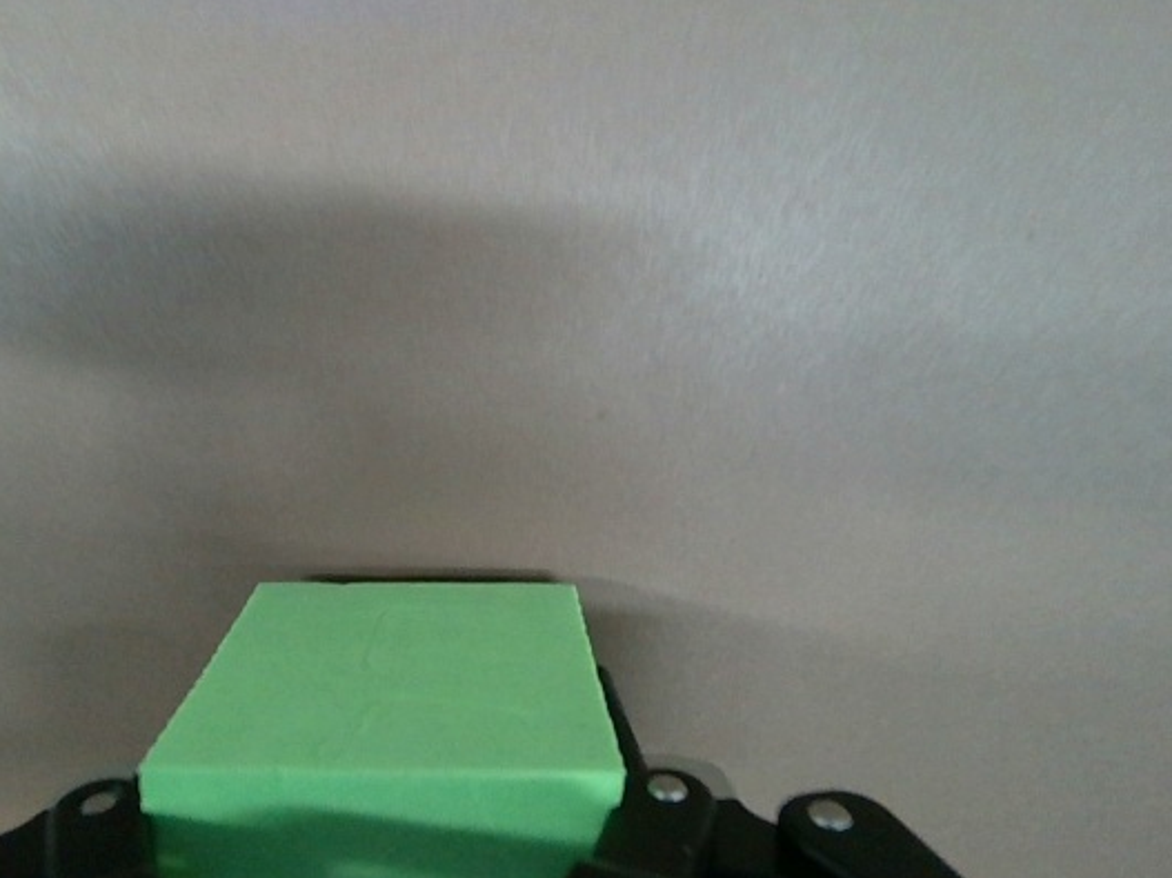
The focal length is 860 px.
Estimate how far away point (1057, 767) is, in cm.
17.0
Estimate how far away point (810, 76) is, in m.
0.151
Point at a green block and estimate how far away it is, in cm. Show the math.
Position in the image: (383, 752)
Edge pixels: (150, 751), (617, 751)
Apparent size = 617 - 150 = 467 px
Real size ~ 5.9 cm
Distance = focal length * real size / apparent size = 860 * 5.9 / 467 = 10.9 cm
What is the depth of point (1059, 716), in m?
0.168
